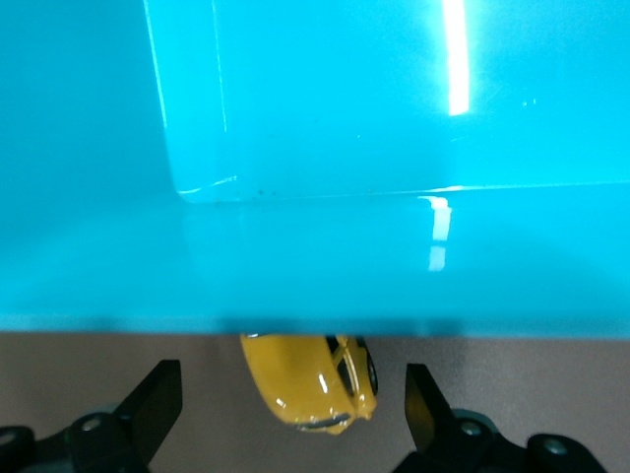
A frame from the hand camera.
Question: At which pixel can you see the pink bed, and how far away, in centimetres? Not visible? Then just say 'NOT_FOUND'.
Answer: NOT_FOUND

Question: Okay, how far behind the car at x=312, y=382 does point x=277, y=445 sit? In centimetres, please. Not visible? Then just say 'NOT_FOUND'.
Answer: roughly 5.0 centimeters

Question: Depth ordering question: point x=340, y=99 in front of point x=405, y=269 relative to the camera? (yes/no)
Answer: no

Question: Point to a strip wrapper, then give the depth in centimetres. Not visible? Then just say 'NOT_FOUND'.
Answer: NOT_FOUND

